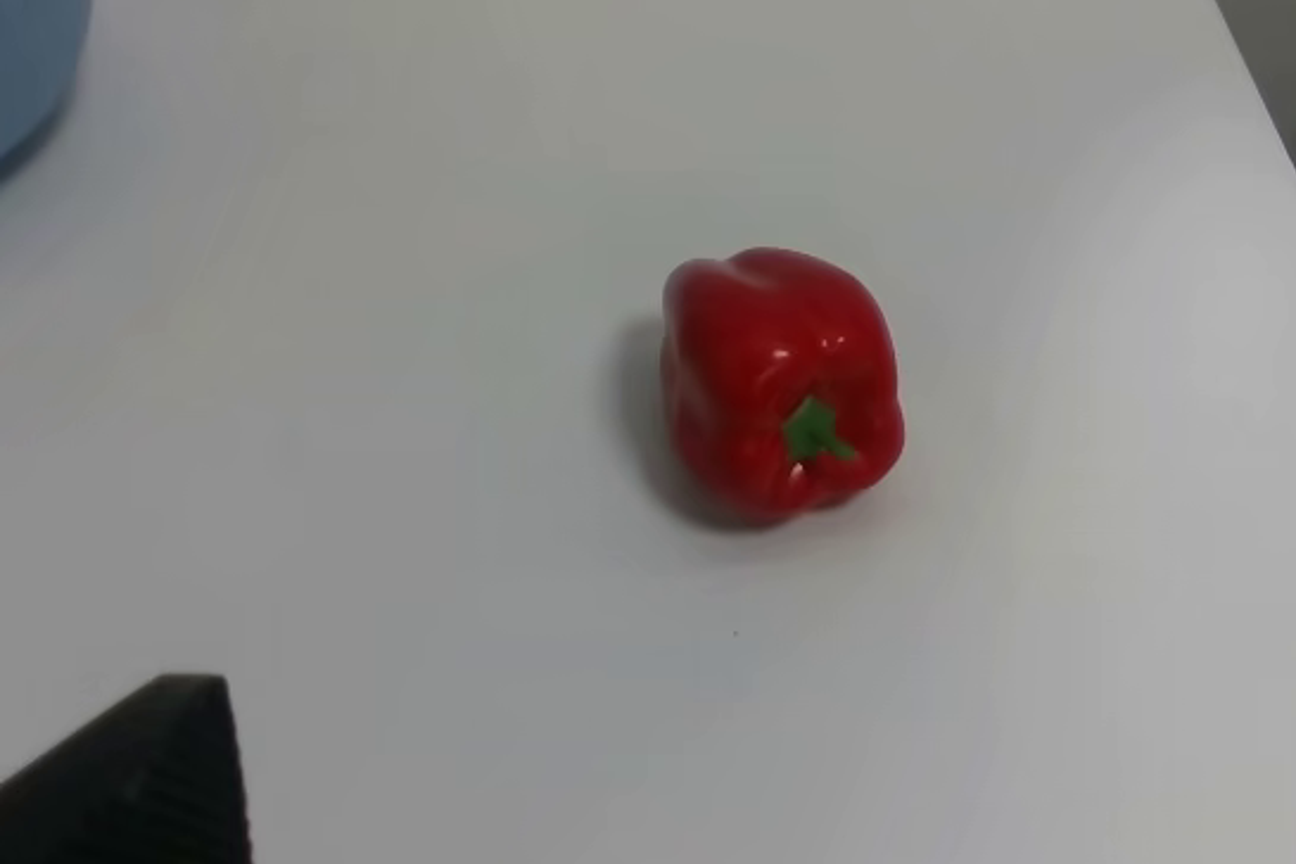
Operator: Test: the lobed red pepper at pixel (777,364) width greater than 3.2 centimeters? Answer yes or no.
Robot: yes
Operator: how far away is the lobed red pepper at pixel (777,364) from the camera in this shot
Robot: roughly 16.3 inches
